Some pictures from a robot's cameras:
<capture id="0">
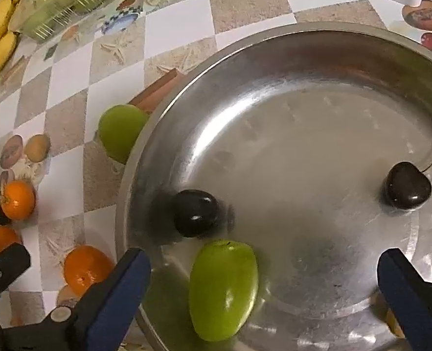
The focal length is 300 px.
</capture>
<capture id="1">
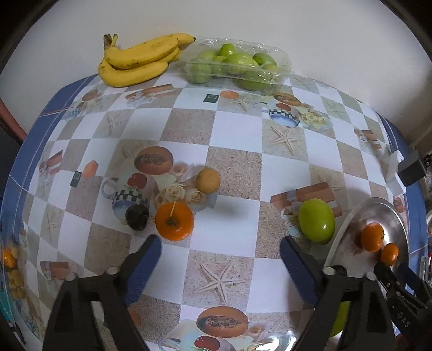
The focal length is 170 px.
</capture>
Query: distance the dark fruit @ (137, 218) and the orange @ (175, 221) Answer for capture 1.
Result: 44mm
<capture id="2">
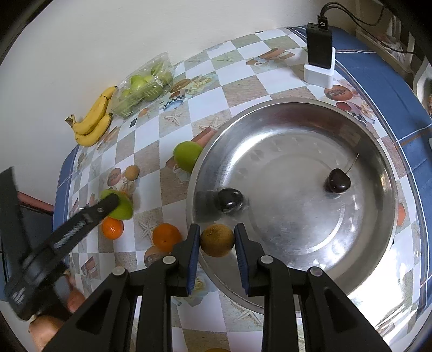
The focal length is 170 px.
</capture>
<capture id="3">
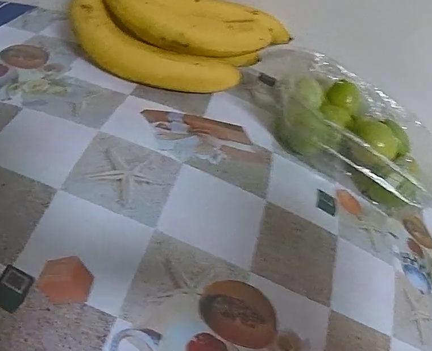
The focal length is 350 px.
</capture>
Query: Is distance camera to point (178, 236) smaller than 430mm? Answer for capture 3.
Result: yes
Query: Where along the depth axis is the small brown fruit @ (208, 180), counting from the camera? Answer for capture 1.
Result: 166mm
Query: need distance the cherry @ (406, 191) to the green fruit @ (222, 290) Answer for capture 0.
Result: 109mm
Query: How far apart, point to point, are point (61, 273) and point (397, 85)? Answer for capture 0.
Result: 294mm
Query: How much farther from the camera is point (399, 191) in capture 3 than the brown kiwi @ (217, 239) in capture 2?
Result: 192mm
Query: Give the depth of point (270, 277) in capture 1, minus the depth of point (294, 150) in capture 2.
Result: -30mm
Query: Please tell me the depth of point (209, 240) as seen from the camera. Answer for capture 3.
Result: 224mm
